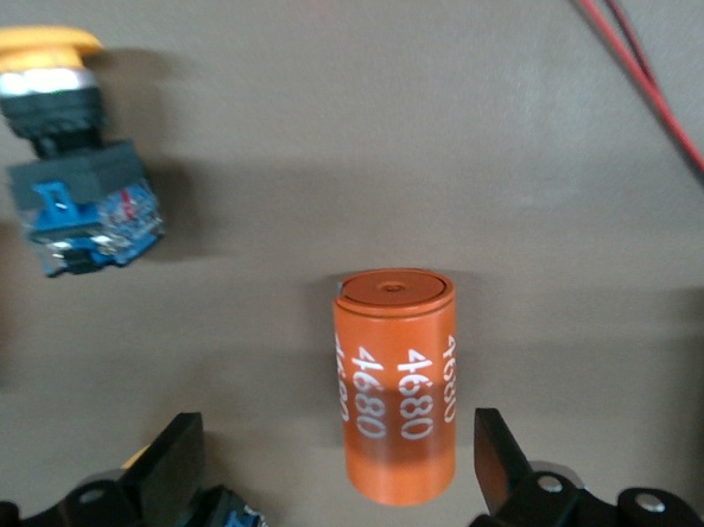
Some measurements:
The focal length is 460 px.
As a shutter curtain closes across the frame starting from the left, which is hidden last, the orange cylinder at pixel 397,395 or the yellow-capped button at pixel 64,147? the orange cylinder
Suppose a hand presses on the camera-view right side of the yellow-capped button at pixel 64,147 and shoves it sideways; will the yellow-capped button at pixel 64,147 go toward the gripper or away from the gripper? away from the gripper
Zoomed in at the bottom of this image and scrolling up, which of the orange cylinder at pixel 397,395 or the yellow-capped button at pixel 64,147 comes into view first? the orange cylinder
